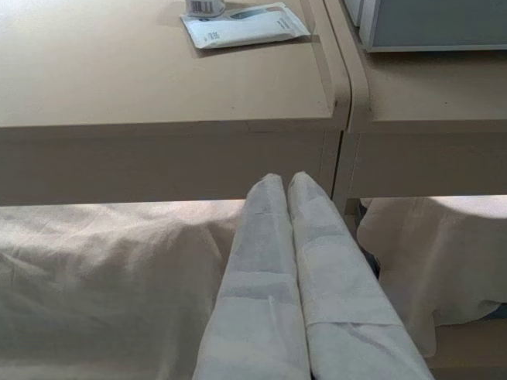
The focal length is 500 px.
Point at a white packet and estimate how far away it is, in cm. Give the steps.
Pixel: (261, 24)
Edge pixels: (189, 34), (300, 19)
Apparent size = √((300 - 189)² + (34 - 19)²) = 112 px
True size ≈ 12.2 cm
Distance = focal length · true size / apparent size = 500 · 12.2 / 112 = 54.5 cm
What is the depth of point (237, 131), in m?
0.434
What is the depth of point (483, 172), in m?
0.480
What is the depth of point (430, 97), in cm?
45.2
